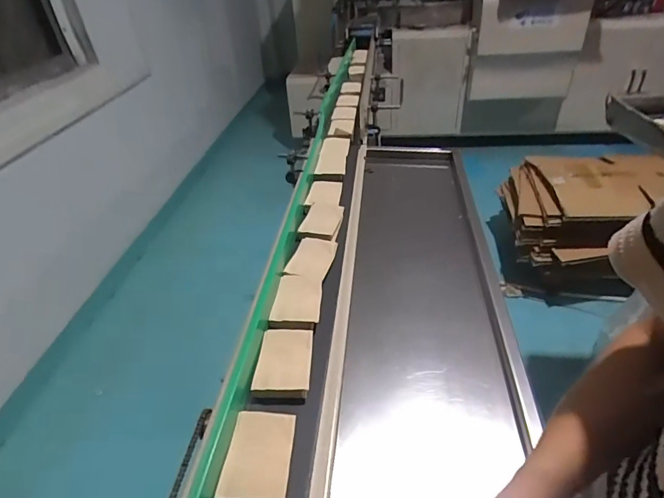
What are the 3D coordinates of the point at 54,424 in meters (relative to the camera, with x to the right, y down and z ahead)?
(-1.293, 0.815, 1.942)

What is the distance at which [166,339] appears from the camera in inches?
96.57

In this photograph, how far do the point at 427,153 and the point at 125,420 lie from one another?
207.6cm

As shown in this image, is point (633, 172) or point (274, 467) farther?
point (633, 172)

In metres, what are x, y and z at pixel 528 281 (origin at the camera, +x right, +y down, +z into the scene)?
(0.847, 0.138, 1.786)

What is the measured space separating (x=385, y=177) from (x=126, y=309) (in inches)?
72.83

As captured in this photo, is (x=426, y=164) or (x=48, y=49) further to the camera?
(x=48, y=49)

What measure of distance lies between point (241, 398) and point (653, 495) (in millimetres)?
432

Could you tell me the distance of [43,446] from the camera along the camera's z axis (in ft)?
5.958

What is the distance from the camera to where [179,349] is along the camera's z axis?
2481 mm

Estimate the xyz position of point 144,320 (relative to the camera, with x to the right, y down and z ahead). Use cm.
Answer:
(-106.9, 40.5, 238.1)

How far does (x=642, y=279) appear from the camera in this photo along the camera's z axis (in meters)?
0.325

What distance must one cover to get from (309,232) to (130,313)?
1.893 m

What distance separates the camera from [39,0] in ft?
6.044

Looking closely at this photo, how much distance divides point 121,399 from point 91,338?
13.95 inches

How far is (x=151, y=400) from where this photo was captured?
2.315 meters

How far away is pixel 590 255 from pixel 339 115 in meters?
1.165

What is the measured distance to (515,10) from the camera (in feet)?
7.930

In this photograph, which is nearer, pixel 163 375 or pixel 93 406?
pixel 93 406

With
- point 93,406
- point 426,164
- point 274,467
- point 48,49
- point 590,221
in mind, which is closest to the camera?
point 274,467

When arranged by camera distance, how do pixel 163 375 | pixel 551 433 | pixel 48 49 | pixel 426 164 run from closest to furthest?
pixel 551 433, pixel 426 164, pixel 48 49, pixel 163 375

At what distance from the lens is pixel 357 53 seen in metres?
2.326

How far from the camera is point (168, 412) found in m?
2.362
